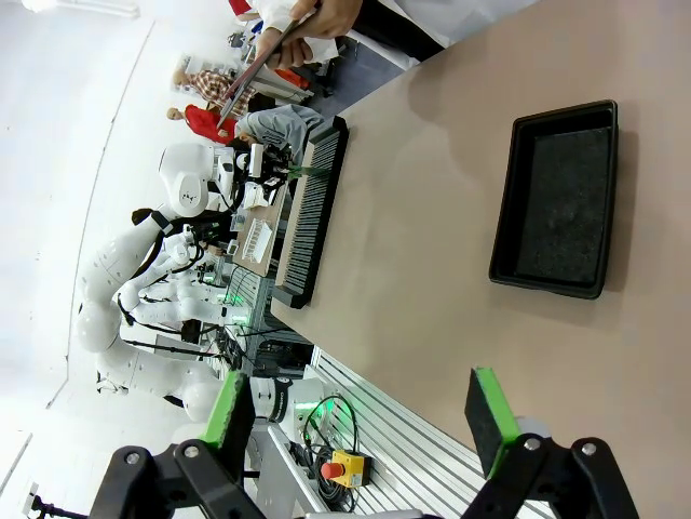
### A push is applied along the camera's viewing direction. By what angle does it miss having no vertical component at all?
25°

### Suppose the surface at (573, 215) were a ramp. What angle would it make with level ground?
2°

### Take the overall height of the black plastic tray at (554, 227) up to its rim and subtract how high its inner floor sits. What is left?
1.9 centimeters

